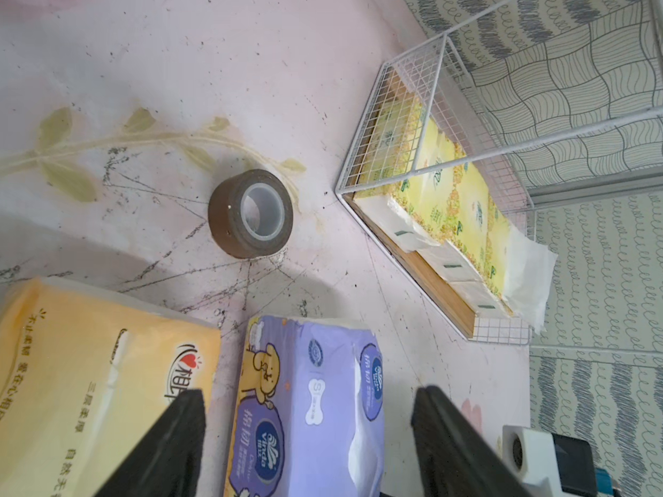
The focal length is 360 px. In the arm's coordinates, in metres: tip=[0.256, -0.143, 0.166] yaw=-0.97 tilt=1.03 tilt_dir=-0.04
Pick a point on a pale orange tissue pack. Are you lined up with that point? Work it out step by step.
Pale orange tissue pack: at (82, 363)
Where the gripper would land, going straight down: (152, 372)
Offset right in the picture ≈ -0.028 m
Offset up in the picture ≈ 0.005 m
Picture right, in the arm's axes = (cos(yaw), sin(yaw)) = (cos(-0.97), sin(-0.97)) = (0.565, -0.825)
Picture up, in the arm's axes = (-sin(yaw), cos(yaw)) = (0.825, 0.565)
Move = offset right × picture right + offset up × picture up = -0.028 × (0.565, -0.825) + 0.005 × (0.825, 0.565) = (-0.012, 0.026) m
New position = tip + move = (0.256, -0.143) + (-0.012, 0.026) = (0.244, -0.117) m
Distance to move = √((-0.012)² + 0.026²) = 0.029 m
Lined up (within 0.02 m)? 0.029 ≥ 0.02, so no
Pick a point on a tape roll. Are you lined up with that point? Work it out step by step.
Tape roll: at (250, 200)
Where the gripper would land, going straight down: (152, 372)
Offset right in the picture ≈ 0.062 m
Offset up in the picture ≈ 0.094 m
Picture right, in the arm's axes = (cos(yaw), sin(yaw)) = (cos(-0.97), sin(-0.97)) = (0.565, -0.825)
Picture up, in the arm's axes = (-sin(yaw), cos(yaw)) = (0.825, 0.565)
Move = offset right × picture right + offset up × picture up = 0.062 × (0.565, -0.825) + 0.094 × (0.825, 0.565) = (0.113, 0.002) m
New position = tip + move = (0.256, -0.143) + (0.113, 0.002) = (0.369, -0.141) m
Distance to move = √(0.113² + 0.002²) = 0.113 m
Lined up (within 0.02 m)? 0.113 ≥ 0.02, so no
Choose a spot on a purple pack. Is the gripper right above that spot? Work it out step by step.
Purple pack: at (307, 438)
Where the gripper would land, going straight down: (152, 372)
Offset right in the picture ≈ 0.082 m
Offset up in the picture ≈ -0.037 m
Picture right, in the arm's axes = (cos(yaw), sin(yaw)) = (cos(-0.97), sin(-0.97)) = (0.565, -0.825)
Picture up, in the arm's axes = (-sin(yaw), cos(yaw)) = (0.825, 0.565)
Move = offset right × picture right + offset up × picture up = 0.082 × (0.565, -0.825) + (-0.037) × (0.825, 0.565) = (0.016, -0.089) m
New position = tip + move = (0.256, -0.143) + (0.016, -0.089) = (0.272, -0.232) m
Distance to move = √(0.016² + (-0.089)²) = 0.090 m
Lined up (within 0.02 m)? 0.090 ≥ 0.02, so no
